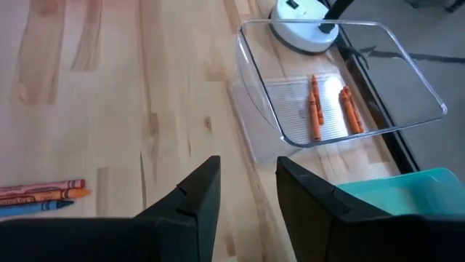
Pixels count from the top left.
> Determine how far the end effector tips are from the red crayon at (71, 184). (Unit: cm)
I'd put it at 20.7 centimetres.
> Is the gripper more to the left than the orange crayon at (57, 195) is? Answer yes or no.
no
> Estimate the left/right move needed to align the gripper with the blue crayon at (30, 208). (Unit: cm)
From here, 19.1 centimetres to the left.
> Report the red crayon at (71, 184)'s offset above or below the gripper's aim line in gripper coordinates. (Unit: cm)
The up/down offset of the red crayon at (71, 184) from the tool axis, in the gripper's frame, is 7.5 centimetres down.
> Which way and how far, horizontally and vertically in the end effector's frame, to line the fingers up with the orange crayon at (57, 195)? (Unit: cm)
Move 17.4 centimetres to the left and 8.0 centimetres down.
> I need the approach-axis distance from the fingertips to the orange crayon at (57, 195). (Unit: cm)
8.9 centimetres along the approach axis.
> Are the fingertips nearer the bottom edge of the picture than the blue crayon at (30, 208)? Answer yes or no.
No.
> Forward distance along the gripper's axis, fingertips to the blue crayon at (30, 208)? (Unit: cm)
About 7.7 centimetres along the axis.
